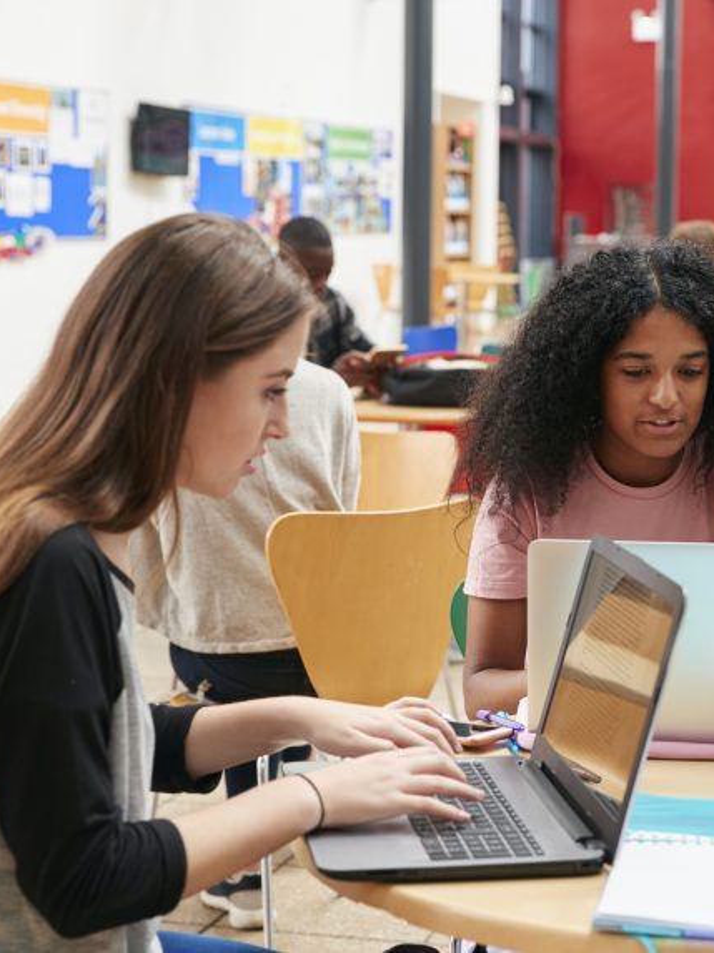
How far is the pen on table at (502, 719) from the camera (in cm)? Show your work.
Endpoints: (477, 714), (525, 724)
Actual size ≈ 5.6 cm
Size in pixels = √((525 - 477)² + (724 - 714)²) = 49 px
Focal length ≈ 1660 px
Depth = focal length · actual size / size in pixels = 1660 · 5.6 / 49 = 189.7 cm
